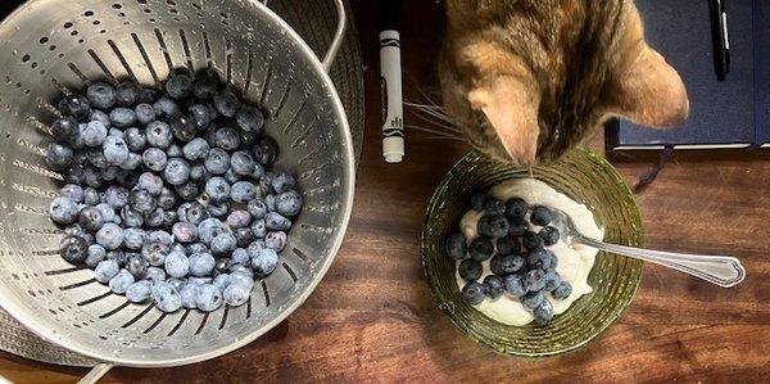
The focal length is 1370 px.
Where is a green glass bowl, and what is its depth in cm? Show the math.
Pixel: (605, 270)
Opposite edges: (422, 249), (641, 262)
Span in the image = √((641 - 422)² + (262 - 249)²) = 219 px
True span ≈ 16.7 cm
Distance = focal length · true span / span in the image = 1370 · 16.7 / 219 = 104.5 cm
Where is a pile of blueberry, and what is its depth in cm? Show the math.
Pixel: (170, 190)
Opposite edges: (59, 108), (272, 270)
Span in the image = √((272 - 59)² + (270 - 108)²) = 268 px
True span ≈ 19.3 cm
Distance = focal length · true span / span in the image = 1370 · 19.3 / 268 = 98.7 cm
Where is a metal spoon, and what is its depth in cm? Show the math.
Pixel: (669, 260)
Opposite edges: (551, 224), (743, 278)
Span in the image = √((743 - 551)² + (278 - 224)²) = 199 px
True span ≈ 14.4 cm
Distance = focal length · true span / span in the image = 1370 · 14.4 / 199 = 99.1 cm
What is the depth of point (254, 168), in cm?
99.8
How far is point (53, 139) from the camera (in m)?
0.985
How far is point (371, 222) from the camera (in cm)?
107.2
